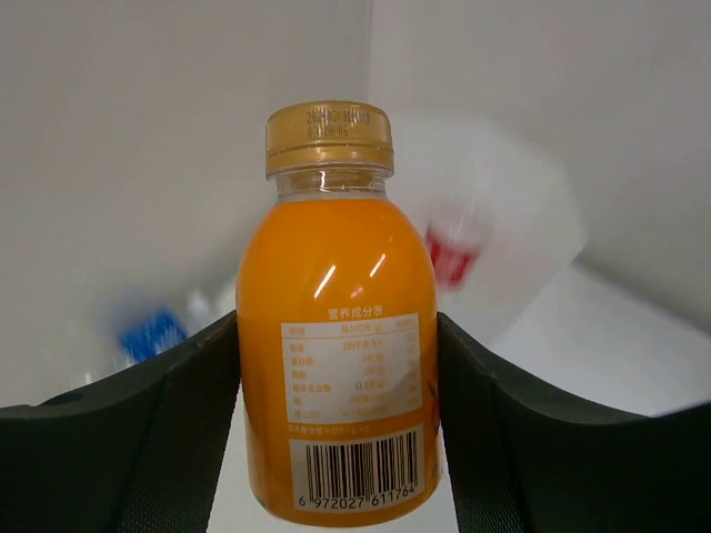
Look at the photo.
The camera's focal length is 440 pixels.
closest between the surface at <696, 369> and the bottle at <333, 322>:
bottle at <333, 322>
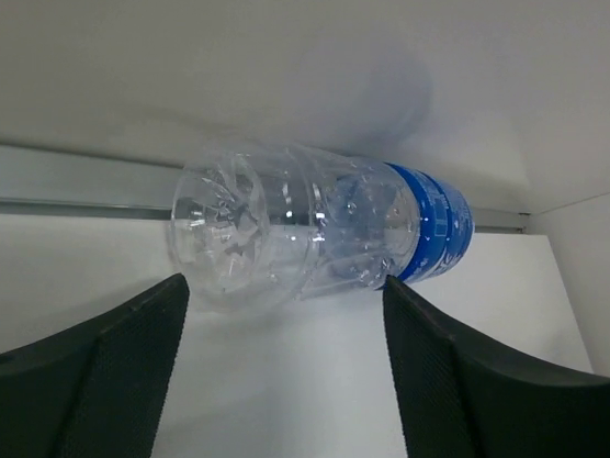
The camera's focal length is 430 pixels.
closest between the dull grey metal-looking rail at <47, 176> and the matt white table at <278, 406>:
dull grey metal-looking rail
